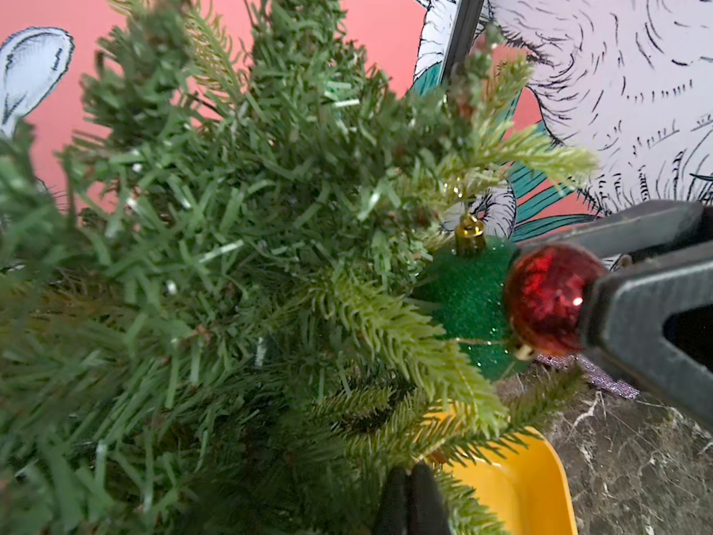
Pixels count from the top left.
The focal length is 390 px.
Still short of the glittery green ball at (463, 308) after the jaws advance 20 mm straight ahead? yes
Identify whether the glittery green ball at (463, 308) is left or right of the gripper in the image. Hmm, right.
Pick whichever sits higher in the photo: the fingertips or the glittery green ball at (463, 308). The glittery green ball at (463, 308) is higher in the photo.
